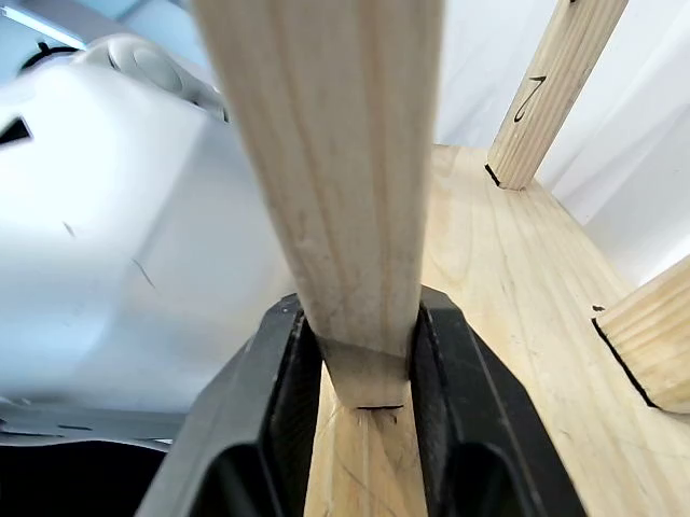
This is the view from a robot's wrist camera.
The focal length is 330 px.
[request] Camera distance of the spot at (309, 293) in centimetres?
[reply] Roughly 6.2 centimeters
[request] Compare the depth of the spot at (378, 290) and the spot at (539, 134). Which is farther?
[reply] The spot at (539, 134)
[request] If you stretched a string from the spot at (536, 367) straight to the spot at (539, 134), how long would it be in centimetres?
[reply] Roughly 20.7 centimeters
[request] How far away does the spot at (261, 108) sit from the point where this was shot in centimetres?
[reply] Roughly 4.3 centimeters
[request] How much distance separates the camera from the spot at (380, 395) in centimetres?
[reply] Roughly 9.5 centimeters
